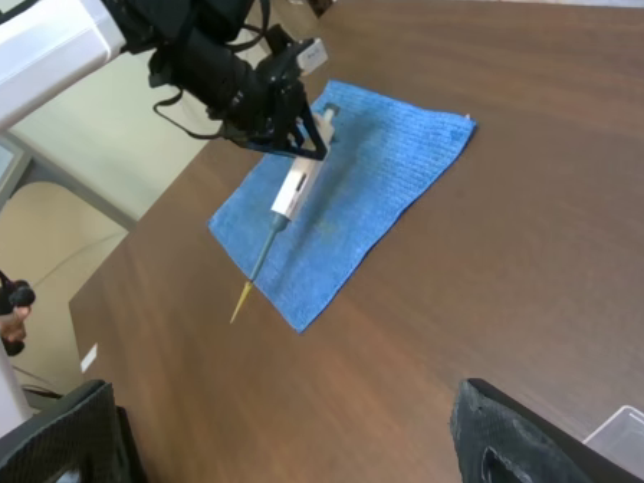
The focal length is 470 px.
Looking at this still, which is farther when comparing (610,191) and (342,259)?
(342,259)

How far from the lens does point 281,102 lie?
0.478 m

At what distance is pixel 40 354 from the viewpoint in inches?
60.38

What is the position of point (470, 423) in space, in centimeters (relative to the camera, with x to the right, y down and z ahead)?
(2.9, 3.6, 9.5)

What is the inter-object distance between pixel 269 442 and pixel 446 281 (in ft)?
0.783

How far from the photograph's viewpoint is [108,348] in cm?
72.1

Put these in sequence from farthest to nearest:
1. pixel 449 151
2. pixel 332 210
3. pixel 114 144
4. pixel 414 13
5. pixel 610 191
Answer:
1. pixel 114 144
2. pixel 414 13
3. pixel 332 210
4. pixel 449 151
5. pixel 610 191

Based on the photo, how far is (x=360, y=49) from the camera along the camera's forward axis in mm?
759

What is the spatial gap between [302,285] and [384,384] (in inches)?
6.45

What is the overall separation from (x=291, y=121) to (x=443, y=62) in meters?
0.258

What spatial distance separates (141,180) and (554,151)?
4.676 feet

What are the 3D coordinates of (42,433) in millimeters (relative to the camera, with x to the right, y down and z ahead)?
(-45, 31, 71)

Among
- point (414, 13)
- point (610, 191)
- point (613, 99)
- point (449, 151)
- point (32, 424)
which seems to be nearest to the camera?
point (32, 424)

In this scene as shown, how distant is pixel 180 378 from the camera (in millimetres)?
593

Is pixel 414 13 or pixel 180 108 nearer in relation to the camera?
pixel 414 13

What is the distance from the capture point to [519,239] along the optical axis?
1.462 ft

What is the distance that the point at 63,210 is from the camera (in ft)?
4.785

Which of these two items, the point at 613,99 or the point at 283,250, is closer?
the point at 613,99

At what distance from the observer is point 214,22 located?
1.407 feet

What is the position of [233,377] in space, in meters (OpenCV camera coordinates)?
(-0.104, 0.159, 0.545)

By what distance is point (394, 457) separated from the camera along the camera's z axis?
1.312ft

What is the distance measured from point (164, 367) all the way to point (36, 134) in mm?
1093

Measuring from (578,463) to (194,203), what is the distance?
77.9 cm
